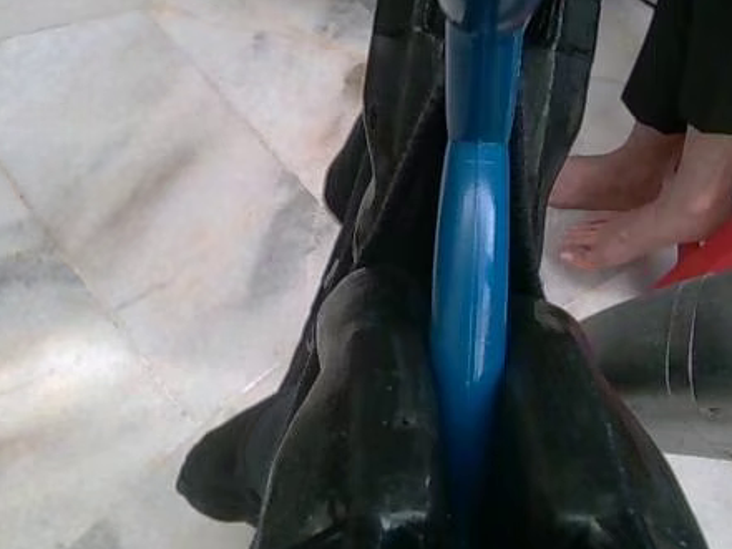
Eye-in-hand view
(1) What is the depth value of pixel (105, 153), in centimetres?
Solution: Pixel (105, 153) sits about 97.5 cm away.
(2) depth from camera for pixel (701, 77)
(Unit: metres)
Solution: About 0.690 m.
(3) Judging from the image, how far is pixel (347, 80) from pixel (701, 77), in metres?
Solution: Close to 0.564 m.
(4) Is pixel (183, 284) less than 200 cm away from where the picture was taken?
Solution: yes
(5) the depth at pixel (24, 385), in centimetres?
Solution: Approximately 82.4 cm.
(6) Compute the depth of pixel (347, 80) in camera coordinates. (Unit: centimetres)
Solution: Somewhere near 108.5 cm.
